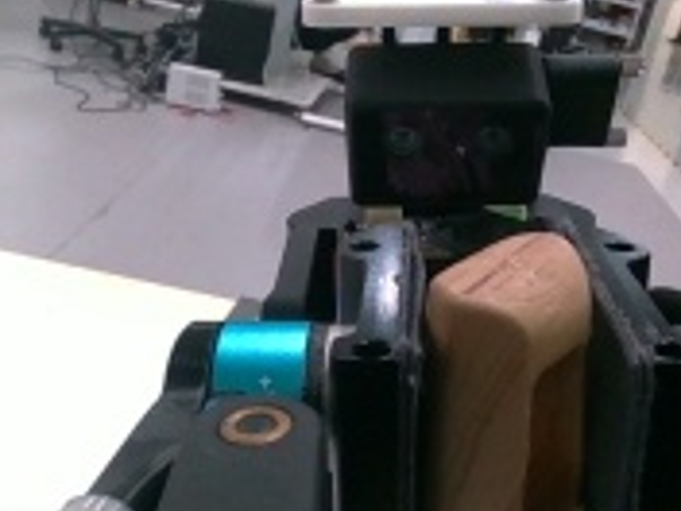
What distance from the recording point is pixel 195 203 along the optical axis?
2531mm

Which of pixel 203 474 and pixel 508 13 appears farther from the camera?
pixel 508 13

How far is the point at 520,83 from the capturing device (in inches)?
6.53

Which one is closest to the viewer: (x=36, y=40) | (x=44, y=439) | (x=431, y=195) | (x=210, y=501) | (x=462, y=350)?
(x=210, y=501)

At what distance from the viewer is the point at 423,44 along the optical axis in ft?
0.562

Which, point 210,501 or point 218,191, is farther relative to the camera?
point 218,191

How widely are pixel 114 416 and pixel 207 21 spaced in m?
3.307

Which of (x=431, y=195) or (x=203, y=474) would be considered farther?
(x=431, y=195)

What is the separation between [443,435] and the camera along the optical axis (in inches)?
3.32

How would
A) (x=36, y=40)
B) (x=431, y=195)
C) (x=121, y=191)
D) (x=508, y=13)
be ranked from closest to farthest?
(x=508, y=13), (x=431, y=195), (x=121, y=191), (x=36, y=40)

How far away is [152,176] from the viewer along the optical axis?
2657 mm

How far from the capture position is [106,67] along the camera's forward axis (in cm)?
368.2

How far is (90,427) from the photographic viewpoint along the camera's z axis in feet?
1.495

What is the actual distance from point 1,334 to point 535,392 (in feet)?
1.606

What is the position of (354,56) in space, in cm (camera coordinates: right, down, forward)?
(0.3, -4.1, 17.2)

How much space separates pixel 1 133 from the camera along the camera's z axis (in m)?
2.728

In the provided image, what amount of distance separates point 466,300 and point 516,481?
19mm

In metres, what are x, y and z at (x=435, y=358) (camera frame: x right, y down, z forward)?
(0.010, 0.010, 0.084)

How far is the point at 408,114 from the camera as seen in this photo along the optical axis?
6.57 inches

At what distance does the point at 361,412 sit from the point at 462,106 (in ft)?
0.328

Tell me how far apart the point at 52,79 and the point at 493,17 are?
347.2 cm

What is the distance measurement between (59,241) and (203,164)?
808 millimetres

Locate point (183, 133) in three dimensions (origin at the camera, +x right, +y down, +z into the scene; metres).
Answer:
(-0.566, -0.446, 3.126)
